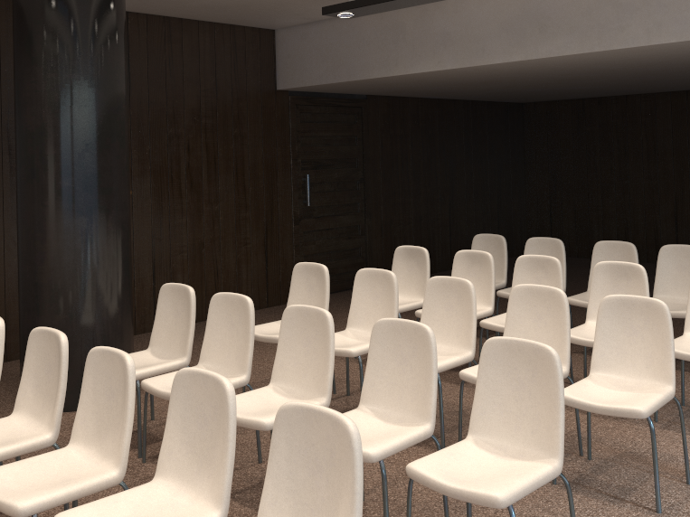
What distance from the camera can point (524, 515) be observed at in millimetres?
3906

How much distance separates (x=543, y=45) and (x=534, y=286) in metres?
2.78

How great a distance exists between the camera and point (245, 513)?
3.94 metres

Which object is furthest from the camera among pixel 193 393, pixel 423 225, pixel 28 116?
pixel 423 225

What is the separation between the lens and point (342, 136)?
9814 millimetres

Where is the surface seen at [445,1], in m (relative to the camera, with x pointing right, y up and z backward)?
(0.95, 2.40, -7.22)

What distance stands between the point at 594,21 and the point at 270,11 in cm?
312

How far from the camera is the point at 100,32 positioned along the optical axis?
529 cm

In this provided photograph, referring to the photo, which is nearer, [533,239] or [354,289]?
[354,289]

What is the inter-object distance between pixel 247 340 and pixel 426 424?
1.28 meters

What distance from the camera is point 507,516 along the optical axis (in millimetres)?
3899

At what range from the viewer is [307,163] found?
370 inches

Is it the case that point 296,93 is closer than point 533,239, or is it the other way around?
point 533,239

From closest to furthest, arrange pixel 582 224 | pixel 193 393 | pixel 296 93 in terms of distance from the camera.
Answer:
1. pixel 193 393
2. pixel 296 93
3. pixel 582 224

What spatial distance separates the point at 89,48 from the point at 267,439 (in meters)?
2.84

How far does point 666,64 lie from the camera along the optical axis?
7.55m

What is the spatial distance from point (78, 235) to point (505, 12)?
4082 millimetres

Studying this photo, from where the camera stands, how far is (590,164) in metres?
12.2

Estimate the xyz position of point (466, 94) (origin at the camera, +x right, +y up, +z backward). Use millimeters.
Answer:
(1637, 2203, -10571)

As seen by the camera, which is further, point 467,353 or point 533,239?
point 533,239

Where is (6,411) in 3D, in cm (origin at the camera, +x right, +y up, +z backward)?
(-231, -104, -551)

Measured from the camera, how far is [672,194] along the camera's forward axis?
453 inches

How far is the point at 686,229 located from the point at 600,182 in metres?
1.40
